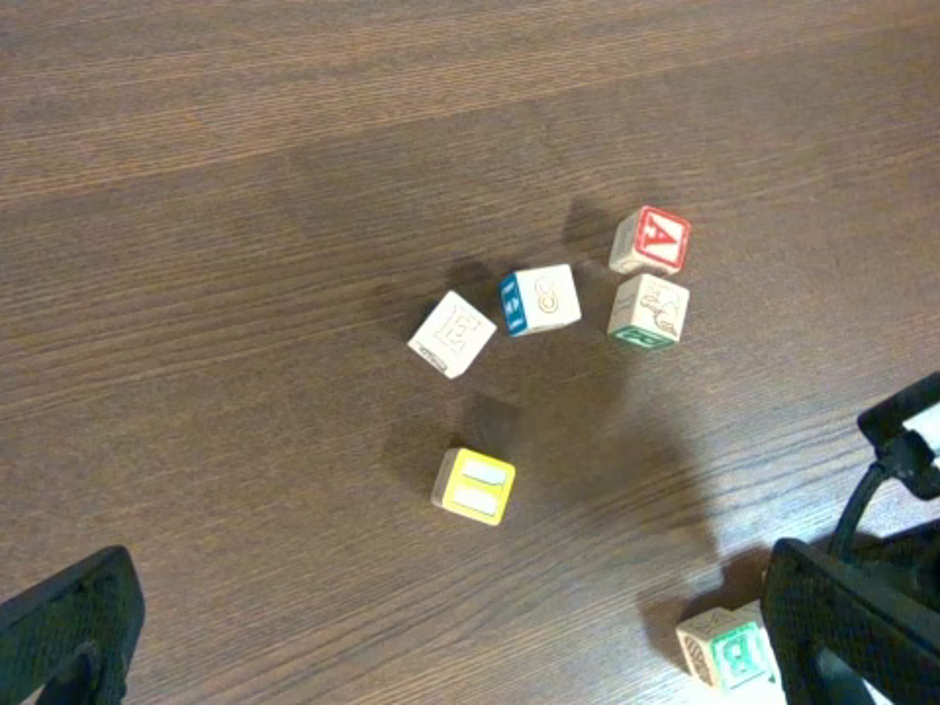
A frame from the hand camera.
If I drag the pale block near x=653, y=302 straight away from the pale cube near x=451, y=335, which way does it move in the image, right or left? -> right
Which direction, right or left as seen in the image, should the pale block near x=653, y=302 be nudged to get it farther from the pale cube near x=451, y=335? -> right
